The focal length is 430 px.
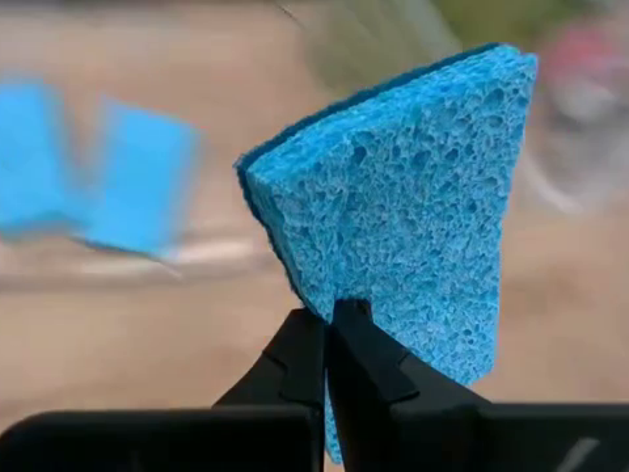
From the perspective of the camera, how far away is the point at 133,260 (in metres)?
0.30

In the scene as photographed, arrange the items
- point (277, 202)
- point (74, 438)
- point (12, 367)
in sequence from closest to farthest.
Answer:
1. point (74, 438)
2. point (277, 202)
3. point (12, 367)

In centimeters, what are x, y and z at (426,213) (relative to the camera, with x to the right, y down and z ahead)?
(2.7, -0.6, 10.6)

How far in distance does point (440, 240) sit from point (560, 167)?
17.18 inches

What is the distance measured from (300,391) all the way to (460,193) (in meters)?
0.07

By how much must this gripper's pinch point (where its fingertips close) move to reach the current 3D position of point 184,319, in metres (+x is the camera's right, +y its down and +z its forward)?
(-0.096, 0.041, 0.193)

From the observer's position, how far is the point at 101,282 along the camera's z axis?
0.29 metres

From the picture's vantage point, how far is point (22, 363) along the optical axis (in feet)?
0.85

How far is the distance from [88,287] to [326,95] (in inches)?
10.00

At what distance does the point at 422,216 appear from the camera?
0.348 ft

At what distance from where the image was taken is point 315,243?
0.09 m

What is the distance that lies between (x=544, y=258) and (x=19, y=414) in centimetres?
46.9

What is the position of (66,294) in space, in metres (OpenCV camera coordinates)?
(-0.171, 0.040, 0.276)

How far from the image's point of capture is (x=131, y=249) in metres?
0.30

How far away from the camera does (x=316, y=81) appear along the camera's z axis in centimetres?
38.1

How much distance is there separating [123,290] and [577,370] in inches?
16.78

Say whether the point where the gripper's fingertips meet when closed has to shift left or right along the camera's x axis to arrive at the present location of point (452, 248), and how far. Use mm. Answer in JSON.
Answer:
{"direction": "right", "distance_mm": 36}

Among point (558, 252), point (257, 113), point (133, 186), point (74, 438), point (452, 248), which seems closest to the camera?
point (74, 438)

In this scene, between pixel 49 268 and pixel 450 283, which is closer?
pixel 450 283

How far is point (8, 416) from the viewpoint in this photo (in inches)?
9.85

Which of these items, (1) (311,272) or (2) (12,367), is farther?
(2) (12,367)

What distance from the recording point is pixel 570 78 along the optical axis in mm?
501

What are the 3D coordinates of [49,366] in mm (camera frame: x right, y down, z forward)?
(-176, 87, 264)

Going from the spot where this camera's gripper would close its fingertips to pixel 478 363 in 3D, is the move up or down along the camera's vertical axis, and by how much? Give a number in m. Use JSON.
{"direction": "down", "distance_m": 0.021}

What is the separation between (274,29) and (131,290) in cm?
25.6

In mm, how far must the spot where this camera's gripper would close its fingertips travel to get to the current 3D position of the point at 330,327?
20

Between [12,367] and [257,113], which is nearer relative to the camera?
[12,367]
